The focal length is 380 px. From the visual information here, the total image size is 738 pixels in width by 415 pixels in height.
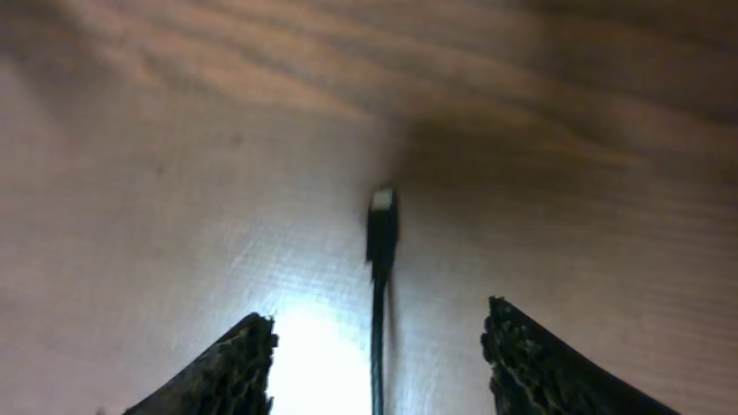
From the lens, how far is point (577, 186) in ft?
0.469

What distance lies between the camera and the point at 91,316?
0.556 feet

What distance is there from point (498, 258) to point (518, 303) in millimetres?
19

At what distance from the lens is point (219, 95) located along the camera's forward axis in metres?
0.157

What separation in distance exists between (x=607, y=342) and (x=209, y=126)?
0.602ft

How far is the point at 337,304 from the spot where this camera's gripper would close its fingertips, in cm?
6.2

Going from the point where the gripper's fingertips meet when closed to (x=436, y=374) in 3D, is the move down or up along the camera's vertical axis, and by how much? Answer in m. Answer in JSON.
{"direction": "down", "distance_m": 0.034}

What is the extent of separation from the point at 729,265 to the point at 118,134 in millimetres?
252

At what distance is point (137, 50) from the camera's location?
0.161 metres

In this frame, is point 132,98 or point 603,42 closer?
point 603,42

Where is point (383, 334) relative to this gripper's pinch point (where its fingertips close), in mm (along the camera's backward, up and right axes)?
(-60, -18, 8)

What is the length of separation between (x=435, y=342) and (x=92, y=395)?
0.159 meters

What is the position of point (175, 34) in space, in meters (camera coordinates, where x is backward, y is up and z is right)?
(-0.158, 0.073, -0.081)

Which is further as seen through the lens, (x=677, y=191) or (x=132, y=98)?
(x=132, y=98)

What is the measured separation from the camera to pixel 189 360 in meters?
0.165

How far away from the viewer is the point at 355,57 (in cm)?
15.0

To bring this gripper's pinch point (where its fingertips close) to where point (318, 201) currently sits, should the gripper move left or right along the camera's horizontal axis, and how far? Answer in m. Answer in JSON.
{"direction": "left", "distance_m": 0.019}

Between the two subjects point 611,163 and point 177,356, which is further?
point 177,356

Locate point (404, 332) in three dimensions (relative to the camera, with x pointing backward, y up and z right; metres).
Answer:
(-0.153, -0.052, 0.016)

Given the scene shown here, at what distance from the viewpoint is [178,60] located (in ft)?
0.521

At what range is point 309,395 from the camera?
0.159 metres

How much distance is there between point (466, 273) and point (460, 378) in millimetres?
43

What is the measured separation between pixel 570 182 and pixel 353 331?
0.343 feet

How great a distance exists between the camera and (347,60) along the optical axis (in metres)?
0.150

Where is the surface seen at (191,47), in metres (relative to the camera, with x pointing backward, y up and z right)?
(-0.158, 0.067, -0.074)
